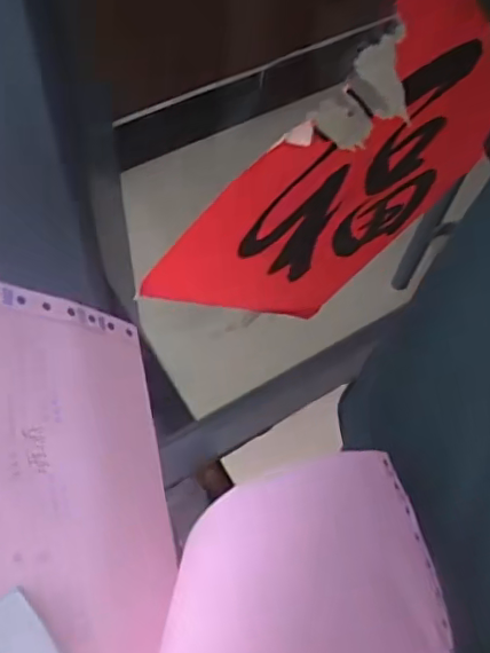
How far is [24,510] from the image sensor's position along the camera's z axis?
0.250m

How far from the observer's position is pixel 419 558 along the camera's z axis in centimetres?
32.2

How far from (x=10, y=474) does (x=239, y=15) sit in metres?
0.634

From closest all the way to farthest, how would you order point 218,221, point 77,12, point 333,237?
1. point 77,12
2. point 218,221
3. point 333,237

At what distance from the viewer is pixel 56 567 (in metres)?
0.249

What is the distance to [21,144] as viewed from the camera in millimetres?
420

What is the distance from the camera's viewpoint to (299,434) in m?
1.564

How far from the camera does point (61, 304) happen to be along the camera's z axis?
0.307 meters

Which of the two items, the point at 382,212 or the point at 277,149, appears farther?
the point at 382,212

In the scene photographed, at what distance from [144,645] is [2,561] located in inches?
2.62

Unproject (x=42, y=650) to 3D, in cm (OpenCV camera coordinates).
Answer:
(-6.7, 10.8, 22.7)

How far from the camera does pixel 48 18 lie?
2.083ft

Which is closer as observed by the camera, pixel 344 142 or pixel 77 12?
pixel 77 12

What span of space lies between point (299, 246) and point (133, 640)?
0.686m

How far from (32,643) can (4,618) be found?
0.013 meters

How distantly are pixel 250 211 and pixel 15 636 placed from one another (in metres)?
0.590

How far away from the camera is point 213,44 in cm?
76.1

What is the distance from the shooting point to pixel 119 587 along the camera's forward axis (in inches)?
10.46

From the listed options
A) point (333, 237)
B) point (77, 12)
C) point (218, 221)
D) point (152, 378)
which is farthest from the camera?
point (152, 378)

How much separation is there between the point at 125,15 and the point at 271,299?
1.457ft

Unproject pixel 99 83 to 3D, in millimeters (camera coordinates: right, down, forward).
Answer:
(-162, -270, 745)

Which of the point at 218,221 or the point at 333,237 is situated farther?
the point at 333,237

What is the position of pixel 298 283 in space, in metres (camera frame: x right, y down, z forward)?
(0.077, -0.063, 0.993)
